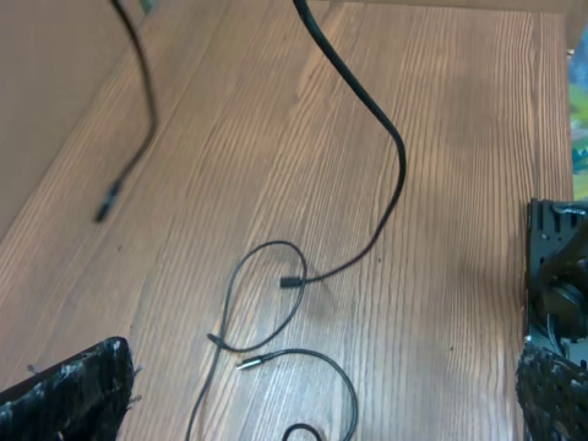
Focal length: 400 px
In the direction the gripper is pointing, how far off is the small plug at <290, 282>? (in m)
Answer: approximately 0.36 meters
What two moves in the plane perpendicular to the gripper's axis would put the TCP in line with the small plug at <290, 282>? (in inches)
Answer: 2 inches to the left / 9 inches down
